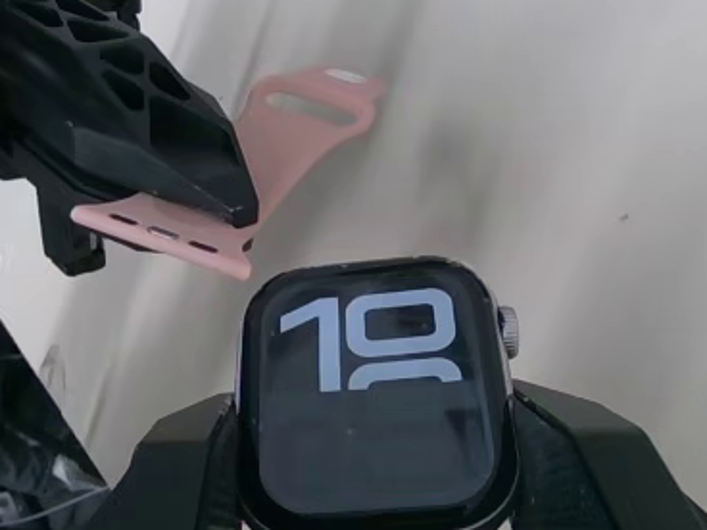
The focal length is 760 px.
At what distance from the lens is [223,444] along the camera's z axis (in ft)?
0.278

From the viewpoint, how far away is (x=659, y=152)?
163 mm

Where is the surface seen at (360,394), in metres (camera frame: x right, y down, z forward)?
(0.001, 0.016, 0.090)

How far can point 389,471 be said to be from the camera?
84mm

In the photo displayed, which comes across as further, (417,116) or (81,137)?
(417,116)

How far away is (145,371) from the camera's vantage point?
1.034 feet

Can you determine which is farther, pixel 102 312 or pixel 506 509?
pixel 102 312

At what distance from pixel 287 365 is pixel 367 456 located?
0.64 inches

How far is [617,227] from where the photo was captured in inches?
6.51

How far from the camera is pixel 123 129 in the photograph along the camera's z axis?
0.414ft

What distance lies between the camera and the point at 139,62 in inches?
5.46

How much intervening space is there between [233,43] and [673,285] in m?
0.229

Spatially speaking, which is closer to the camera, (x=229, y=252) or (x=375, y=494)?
(x=375, y=494)

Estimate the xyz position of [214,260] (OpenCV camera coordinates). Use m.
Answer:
(-0.024, -0.001, 0.126)

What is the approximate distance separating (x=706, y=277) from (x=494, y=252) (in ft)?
0.171

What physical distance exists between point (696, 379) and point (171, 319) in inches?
8.48

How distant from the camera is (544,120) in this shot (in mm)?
189
